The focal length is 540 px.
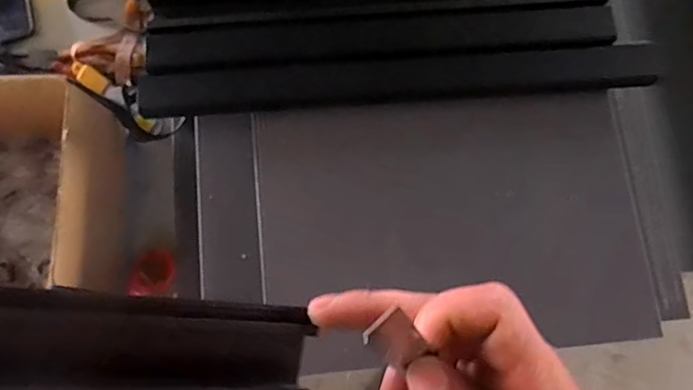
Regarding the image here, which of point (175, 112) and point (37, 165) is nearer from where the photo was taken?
point (175, 112)

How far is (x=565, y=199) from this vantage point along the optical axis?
55.0 cm

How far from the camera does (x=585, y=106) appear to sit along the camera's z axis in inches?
20.71

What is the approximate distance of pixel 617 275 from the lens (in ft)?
1.68

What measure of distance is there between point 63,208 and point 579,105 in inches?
20.53

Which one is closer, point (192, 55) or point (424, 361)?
point (424, 361)

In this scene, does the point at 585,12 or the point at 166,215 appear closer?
the point at 585,12

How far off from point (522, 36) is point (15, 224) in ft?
2.12

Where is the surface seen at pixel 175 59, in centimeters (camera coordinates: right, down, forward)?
(-16.5, -13.0, 52.1)

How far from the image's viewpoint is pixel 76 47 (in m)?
0.77

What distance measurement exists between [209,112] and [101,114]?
163mm

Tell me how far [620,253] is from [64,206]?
0.54 meters

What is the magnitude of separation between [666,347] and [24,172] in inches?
63.87

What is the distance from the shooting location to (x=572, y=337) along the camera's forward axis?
1.740 feet

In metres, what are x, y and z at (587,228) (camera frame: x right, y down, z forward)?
(0.238, 0.033, 0.535)

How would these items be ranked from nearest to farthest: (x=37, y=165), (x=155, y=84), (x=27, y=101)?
(x=155, y=84)
(x=27, y=101)
(x=37, y=165)

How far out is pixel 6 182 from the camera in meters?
0.72

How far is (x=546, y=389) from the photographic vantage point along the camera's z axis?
0.672ft

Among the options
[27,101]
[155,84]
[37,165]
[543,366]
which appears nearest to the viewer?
[543,366]

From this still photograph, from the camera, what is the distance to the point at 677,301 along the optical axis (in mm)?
594

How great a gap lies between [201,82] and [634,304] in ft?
1.50

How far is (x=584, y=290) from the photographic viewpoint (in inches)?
20.95

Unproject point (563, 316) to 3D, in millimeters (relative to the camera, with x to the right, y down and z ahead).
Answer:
(216, 121, 541)
